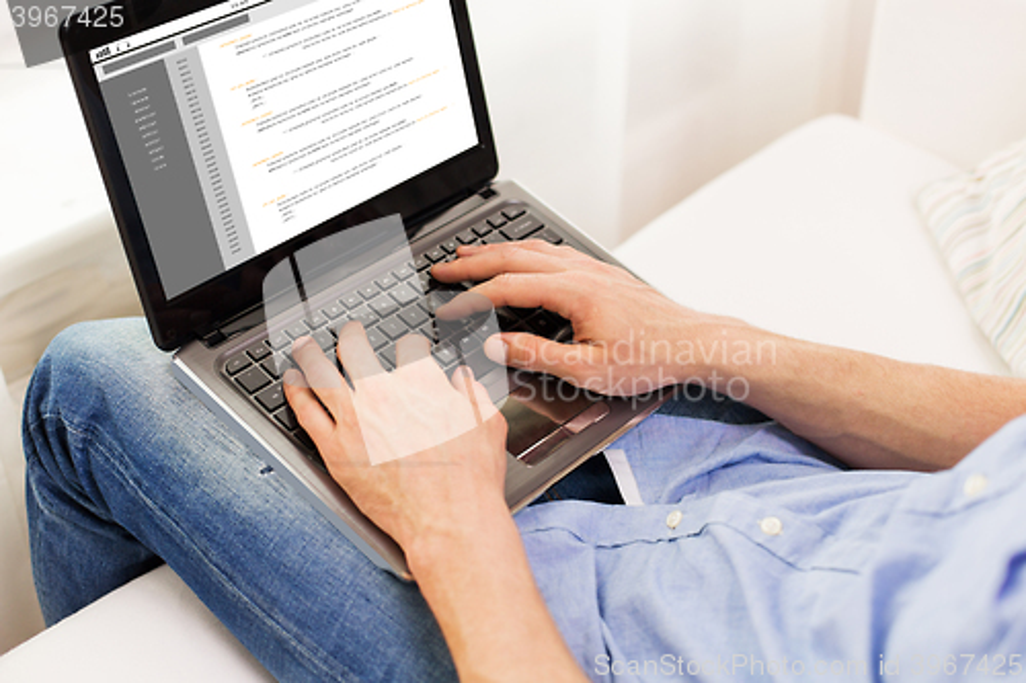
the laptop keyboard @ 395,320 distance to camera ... 0.956m
